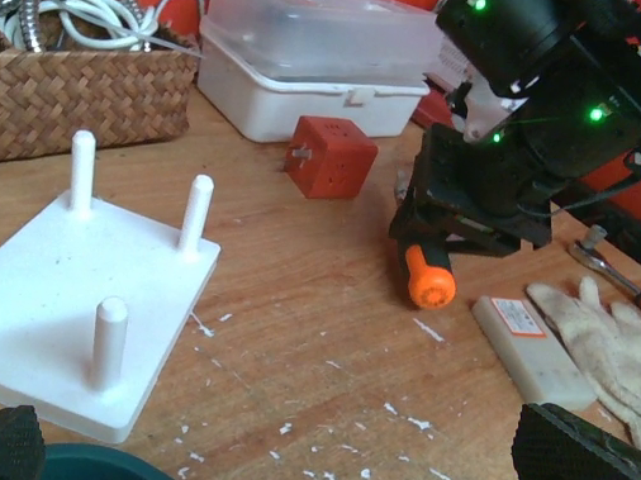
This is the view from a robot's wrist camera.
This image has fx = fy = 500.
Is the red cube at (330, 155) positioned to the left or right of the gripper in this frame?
right
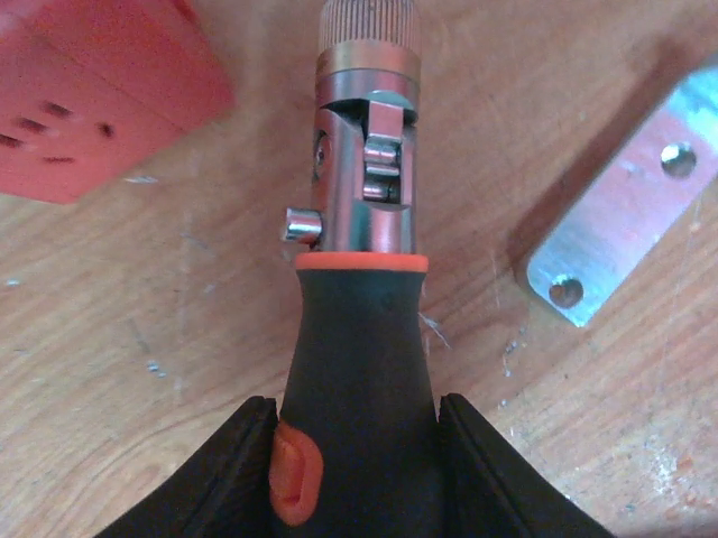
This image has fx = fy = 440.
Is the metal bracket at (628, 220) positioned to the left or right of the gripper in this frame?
right
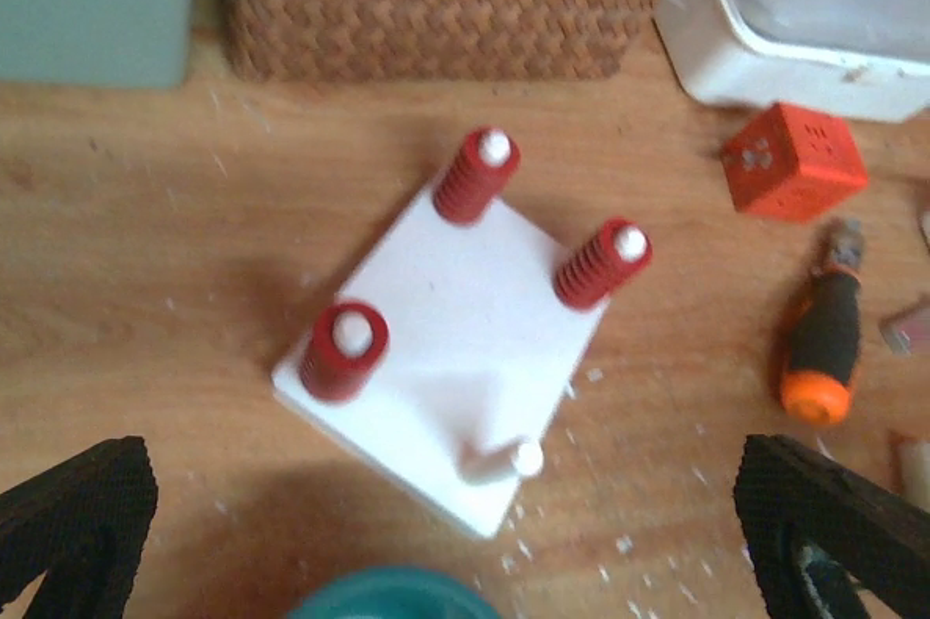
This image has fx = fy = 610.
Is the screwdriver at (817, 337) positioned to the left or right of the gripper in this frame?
right
